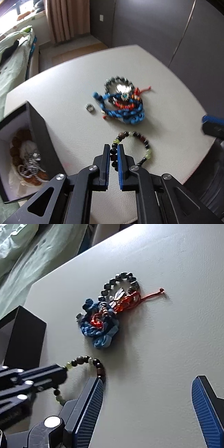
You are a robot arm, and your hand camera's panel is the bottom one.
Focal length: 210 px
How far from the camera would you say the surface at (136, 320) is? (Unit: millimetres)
223 millimetres

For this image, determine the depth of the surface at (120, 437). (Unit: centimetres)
17.0 centimetres

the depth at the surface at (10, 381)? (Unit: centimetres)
21.5 centimetres

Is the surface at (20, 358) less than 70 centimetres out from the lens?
yes

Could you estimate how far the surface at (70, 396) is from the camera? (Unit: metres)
0.235 metres

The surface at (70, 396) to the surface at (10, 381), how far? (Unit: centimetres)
7.2 centimetres

